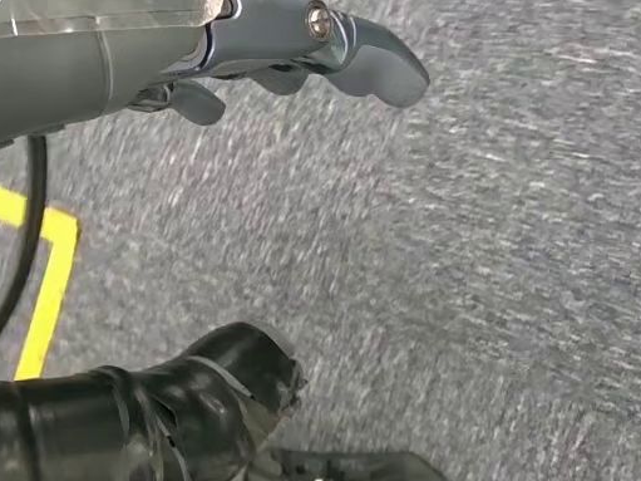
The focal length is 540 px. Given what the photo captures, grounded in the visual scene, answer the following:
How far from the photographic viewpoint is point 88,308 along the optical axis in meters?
0.754

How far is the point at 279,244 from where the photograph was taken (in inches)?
27.49

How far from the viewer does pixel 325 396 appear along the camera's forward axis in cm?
66.6

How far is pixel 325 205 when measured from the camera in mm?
689

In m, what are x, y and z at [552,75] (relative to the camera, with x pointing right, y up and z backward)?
(0.269, 0.192, -0.640)

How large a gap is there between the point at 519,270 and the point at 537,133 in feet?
0.523

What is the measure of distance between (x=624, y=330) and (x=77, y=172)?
2.415ft

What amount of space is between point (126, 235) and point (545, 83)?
0.577 m

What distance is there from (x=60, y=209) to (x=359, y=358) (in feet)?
1.607

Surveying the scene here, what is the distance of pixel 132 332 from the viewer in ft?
2.410

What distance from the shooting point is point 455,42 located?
67.1 centimetres

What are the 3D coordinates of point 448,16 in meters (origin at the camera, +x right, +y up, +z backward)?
(0.159, 0.280, -0.676)

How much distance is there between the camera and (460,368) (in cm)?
63.4

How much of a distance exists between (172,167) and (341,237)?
262 mm

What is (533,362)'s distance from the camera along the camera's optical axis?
2.024 feet

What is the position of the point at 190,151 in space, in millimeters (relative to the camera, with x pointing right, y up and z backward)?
(-183, 125, -742)

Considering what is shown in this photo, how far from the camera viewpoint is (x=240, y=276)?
2.317 ft

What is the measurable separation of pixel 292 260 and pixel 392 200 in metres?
0.145
